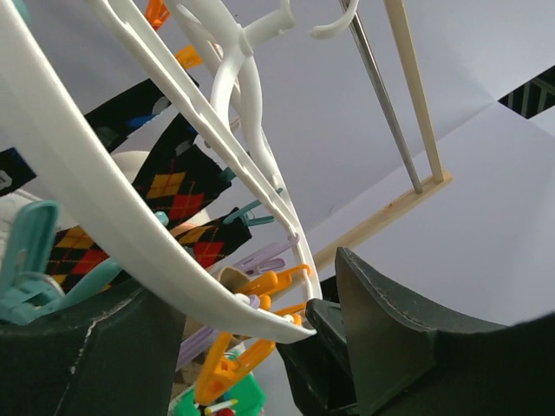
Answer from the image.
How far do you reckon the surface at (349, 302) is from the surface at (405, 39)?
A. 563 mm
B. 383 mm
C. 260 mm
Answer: C.
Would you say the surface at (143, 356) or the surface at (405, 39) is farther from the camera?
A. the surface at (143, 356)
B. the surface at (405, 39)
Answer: B.
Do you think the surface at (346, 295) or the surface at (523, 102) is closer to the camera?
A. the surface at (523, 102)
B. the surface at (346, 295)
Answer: B.
